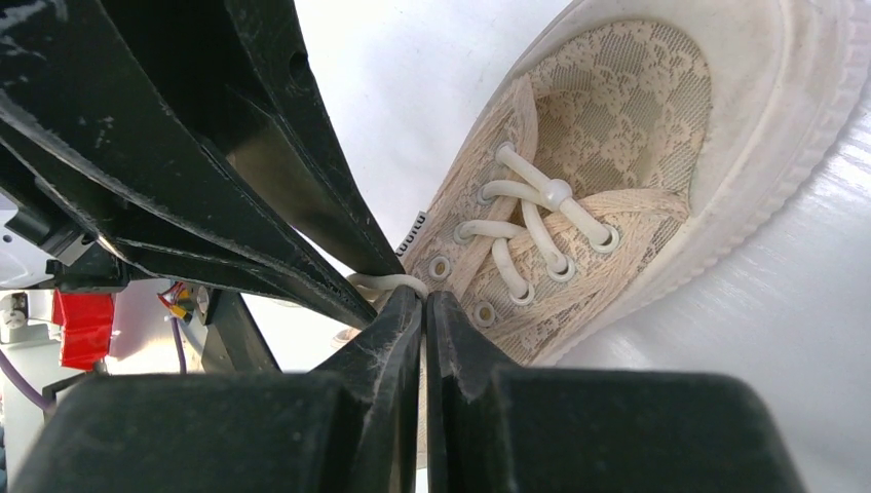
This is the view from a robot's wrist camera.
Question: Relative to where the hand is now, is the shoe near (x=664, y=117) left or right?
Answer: right

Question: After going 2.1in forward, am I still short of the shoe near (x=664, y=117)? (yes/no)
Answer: No.

